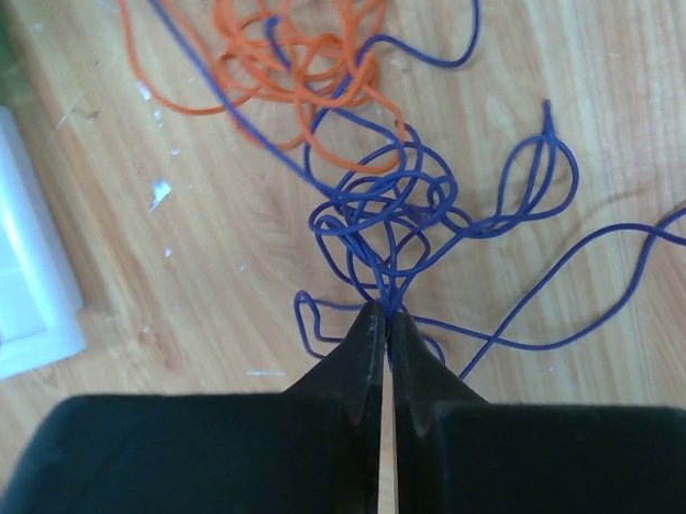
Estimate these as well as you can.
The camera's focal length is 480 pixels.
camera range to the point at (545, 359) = 16.6 centimetres
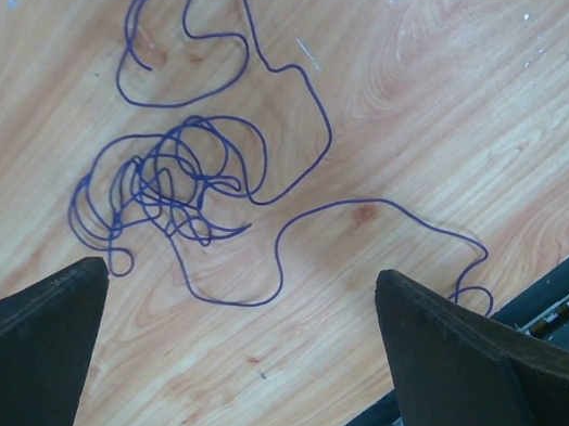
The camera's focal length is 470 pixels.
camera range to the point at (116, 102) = 27.9 centimetres
